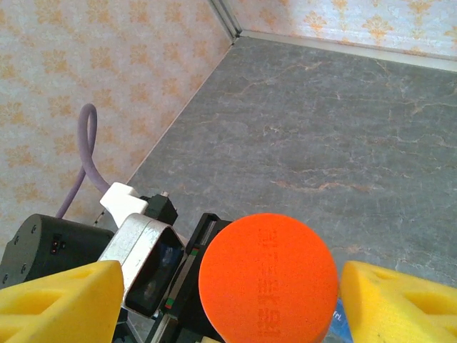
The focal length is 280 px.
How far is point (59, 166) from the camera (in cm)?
68.2
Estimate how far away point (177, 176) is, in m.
0.665
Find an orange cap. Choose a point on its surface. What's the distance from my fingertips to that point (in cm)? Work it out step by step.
Where the fingertips would meet: pixel (232, 274), depth ≈ 9.3 cm
Orange cap: pixel (268, 276), depth ≈ 9.5 cm
Ahead = object depth - fingertip depth = 9.5 - 9.3 = 0.2 cm
Right of the fingertips ≈ 1.2 cm
Down from the fingertips ≈ 0.2 cm
Distance = √(ahead² + right² + down²) = √(0.2² + 1.2² + 0.2²) = 1.2 cm
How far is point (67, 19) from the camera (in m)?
0.573
